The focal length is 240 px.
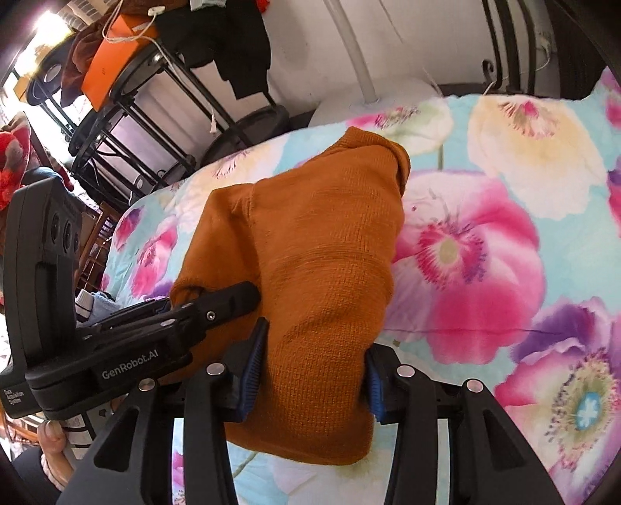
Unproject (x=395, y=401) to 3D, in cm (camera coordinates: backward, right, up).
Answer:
(-6.5, 2.7, -4.4)

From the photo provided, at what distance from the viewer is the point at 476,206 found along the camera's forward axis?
192mm

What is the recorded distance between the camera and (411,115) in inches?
9.85

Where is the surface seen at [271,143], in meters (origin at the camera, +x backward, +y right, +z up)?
(-0.371, -0.071, 0.208)

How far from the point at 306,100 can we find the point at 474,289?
76.7cm

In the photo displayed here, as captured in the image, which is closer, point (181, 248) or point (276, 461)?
point (276, 461)

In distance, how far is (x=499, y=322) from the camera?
0.147 metres

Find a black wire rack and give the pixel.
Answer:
[147,126]

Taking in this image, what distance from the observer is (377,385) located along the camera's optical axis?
0.239 feet

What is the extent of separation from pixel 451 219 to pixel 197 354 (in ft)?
0.766

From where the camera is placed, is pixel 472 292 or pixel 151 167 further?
pixel 151 167

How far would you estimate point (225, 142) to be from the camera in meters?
0.737

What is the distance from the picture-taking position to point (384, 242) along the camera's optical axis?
112 millimetres

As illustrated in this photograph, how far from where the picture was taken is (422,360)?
168mm

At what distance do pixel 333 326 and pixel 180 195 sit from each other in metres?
0.507

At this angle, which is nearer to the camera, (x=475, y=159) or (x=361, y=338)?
(x=361, y=338)

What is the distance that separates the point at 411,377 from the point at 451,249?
0.163 meters

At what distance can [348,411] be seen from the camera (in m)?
0.075
